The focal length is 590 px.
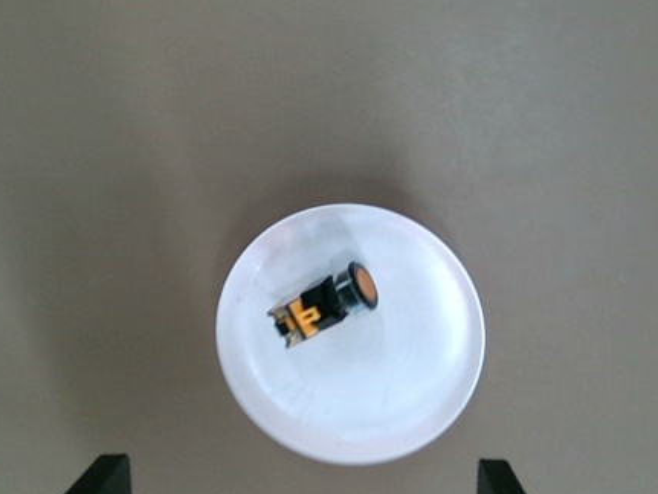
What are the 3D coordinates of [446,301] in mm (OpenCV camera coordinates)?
(80, 37, 399)

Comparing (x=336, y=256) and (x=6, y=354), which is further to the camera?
(x=6, y=354)

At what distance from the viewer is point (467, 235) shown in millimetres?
398

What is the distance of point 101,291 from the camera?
0.44m

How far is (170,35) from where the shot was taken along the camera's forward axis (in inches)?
15.99

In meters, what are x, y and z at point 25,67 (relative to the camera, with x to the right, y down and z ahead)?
(-0.215, -0.127, 0.425)

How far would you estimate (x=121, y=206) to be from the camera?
43.1 centimetres

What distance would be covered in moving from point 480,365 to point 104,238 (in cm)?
28.3

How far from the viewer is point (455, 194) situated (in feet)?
1.30

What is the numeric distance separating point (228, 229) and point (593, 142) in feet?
0.83

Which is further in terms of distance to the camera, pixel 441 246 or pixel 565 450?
pixel 565 450

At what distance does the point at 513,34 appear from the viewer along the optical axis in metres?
0.37

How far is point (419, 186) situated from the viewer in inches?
15.66

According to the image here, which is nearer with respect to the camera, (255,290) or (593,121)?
(593,121)

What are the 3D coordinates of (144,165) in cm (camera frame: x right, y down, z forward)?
(-13.1, -5.8, 42.4)

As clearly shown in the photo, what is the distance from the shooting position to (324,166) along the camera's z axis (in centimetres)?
40.5

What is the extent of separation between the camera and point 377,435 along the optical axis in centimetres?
42.1

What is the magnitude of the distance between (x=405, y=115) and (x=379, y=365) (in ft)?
0.57

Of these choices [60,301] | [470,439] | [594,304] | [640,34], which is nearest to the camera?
[640,34]

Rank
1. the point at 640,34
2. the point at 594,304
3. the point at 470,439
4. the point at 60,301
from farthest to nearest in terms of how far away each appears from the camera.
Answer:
the point at 60,301
the point at 470,439
the point at 594,304
the point at 640,34

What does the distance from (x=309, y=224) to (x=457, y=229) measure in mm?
100

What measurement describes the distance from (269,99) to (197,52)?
2.30 inches

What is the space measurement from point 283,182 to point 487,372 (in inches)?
7.71
